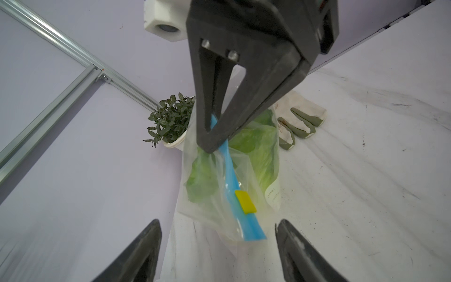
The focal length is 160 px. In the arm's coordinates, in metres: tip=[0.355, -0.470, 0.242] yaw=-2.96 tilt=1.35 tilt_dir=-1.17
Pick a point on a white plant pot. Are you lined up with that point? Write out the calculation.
White plant pot: pixel (177, 144)
Spot straight below the gripper: (335, 272)
Gap right in the image ≈ -0.222 m
Gap up in the image ≈ 0.256 m
Image right, in the arm's axes = (cos(yaw), sin(yaw)) = (cos(-2.96), sin(-2.96)) = (-0.984, -0.181)
Image up, in the arm's axes = (-sin(yaw), cos(yaw)) = (0.181, -0.984)
Move = gap right · image right + gap up · image up = -0.222 · (-0.984, -0.181) + 0.256 · (0.181, -0.984) = (0.265, -0.212) m
New position = tip + move = (0.355, -0.470) + (0.265, -0.212) = (0.620, -0.682) m
Distance to move = √(0.265² + (-0.212)²) = 0.339 m
Lined up (within 0.02 m)? 0.339 ≥ 0.02, so no
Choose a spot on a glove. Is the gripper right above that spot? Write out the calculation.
Glove: pixel (299, 115)
Spot straight below the gripper: (335, 272)
Gap right in the image ≈ 0.053 m (measured parallel to the ground, though from here the point appears left of the landing spot)
Gap up in the image ≈ 0.257 m
Image right, in the arm's axes = (cos(yaw), sin(yaw)) = (cos(-2.96), sin(-2.96)) = (-0.984, -0.181)
Image up, in the arm's axes = (-sin(yaw), cos(yaw)) = (0.181, -0.984)
Move = gap right · image right + gap up · image up = 0.053 · (-0.984, -0.181) + 0.257 · (0.181, -0.984) = (-0.006, -0.262) m
New position = tip + move = (0.355, -0.470) + (-0.006, -0.262) = (0.349, -0.732) m
Distance to move = √((-0.006)² + (-0.262)²) = 0.262 m
Lined up (within 0.02 m)? 0.262 ≥ 0.02, so no
